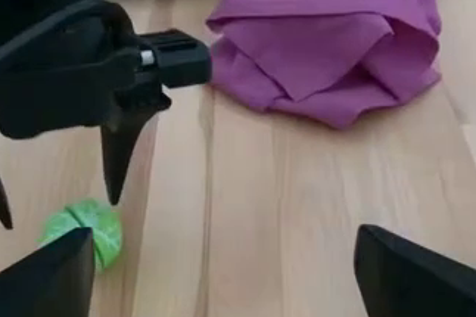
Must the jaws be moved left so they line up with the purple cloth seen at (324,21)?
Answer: no
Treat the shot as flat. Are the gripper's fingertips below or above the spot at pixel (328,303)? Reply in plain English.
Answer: The gripper's fingertips appear above the spot at pixel (328,303) in the shot.
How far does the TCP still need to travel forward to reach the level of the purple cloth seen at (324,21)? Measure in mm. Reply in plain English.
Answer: The along-axis distance from the fingertips to the purple cloth seen at (324,21) works out to 281 mm.
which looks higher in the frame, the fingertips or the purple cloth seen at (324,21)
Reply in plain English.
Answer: In the frame, the purple cloth seen at (324,21) appears higher than the fingertips.
